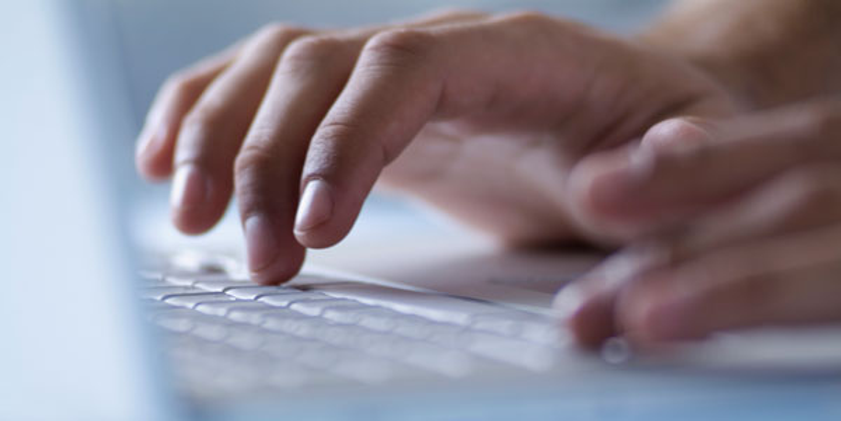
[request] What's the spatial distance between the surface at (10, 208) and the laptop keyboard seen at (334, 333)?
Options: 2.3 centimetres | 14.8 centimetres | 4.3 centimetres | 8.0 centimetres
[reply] 14.8 centimetres
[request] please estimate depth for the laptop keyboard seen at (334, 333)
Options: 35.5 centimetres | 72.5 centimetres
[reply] 35.5 centimetres
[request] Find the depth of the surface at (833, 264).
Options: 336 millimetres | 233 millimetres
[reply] 336 millimetres
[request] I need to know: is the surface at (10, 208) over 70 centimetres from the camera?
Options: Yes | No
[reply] No
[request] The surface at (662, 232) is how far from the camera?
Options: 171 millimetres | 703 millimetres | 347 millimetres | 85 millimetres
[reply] 347 millimetres
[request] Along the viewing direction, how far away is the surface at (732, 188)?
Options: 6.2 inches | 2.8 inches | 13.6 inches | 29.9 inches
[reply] 13.6 inches
